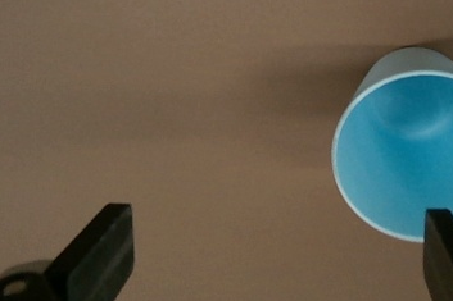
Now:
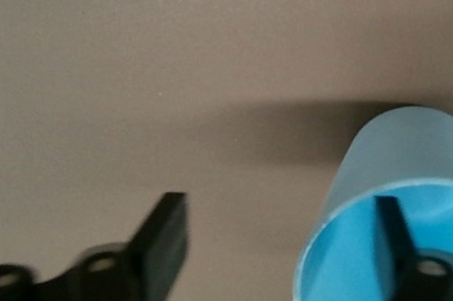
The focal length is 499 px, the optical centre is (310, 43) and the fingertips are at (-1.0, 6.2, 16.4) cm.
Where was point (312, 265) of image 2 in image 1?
[337, 148]
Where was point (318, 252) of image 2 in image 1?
[344, 139]
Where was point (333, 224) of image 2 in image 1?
[351, 118]
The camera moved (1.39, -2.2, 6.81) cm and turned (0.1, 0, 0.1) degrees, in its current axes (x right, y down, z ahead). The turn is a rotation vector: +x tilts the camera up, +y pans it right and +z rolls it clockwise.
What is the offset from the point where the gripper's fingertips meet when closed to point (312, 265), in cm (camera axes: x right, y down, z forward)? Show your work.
Match in image 1: (337, 148)
Lens distortion: small
Without the rotation = (337, 148) rotated by (-0.1, 0, -0.1) degrees = (337, 149)
Parallax in y = 149 - 265 = -116 px
Pixels from centre = 149 - 43 = 106 px
Depth = (focal length * move down - pixels from centre * move ahead) / parallax = (499 * (-2.2) - 106 * 6.81) / (-116) = (-1097.8 - 721.86) / (-116) = -1819.66 / (-116) = 15.7 cm
Right of the camera = (x - centre x) * depth / focal length = (312 - 310) * 15.7 / 499 = 0.1 cm
Down from the camera = (y - centre y) * depth / focal length = (265 - 43) * 15.7 / 499 = 7.0 cm
From the fingertips = (right, down, depth) - fingertips = (0.1, 7.0, 15.7) - (-1.0, 6.2, 16.4) = (1.1, 0.8, -0.7) cm
If I closed now, would that point be between the fingertips? yes
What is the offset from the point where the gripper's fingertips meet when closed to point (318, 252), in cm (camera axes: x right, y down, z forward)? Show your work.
Match in image 1: (344, 139)
Lens distortion: small
Without the rotation = (344, 139) rotated by (-0.1, 0, -0.1) degrees = (344, 140)
Parallax in y = 140 - 252 = -112 px
Pixels from centre = 140 - 43 = 97 px
Depth = (focal length * move down - pixels from centre * move ahead) / parallax = (499 * (-2.2) - 97 * 6.81) / (-112) = (-1097.8 - 660.57) / (-112) = -1758.37 / (-112) = 15.7 cm
Right of the camera = (x - centre x) * depth / focal length = (318 - 310) * 15.7 / 499 = 0.3 cm
Down from the camera = (y - centre y) * depth / focal length = (252 - 43) * 15.7 / 499 = 6.6 cm
From the fingertips = (right, down, depth) - fingertips = (0.3, 6.6, 15.7) - (-1.0, 6.2, 16.4) = (1.3, 0.4, -0.7) cm
If I closed now, would that point be between the fingertips? yes
